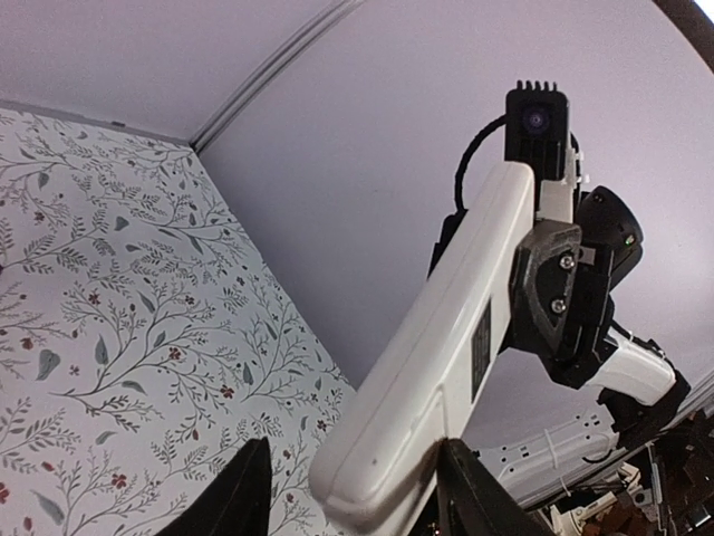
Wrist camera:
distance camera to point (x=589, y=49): 530 millimeters
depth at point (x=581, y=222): 237 millimeters
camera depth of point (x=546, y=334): 148 millimeters
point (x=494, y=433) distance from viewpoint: 648 millimeters
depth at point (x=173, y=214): 527 millimeters
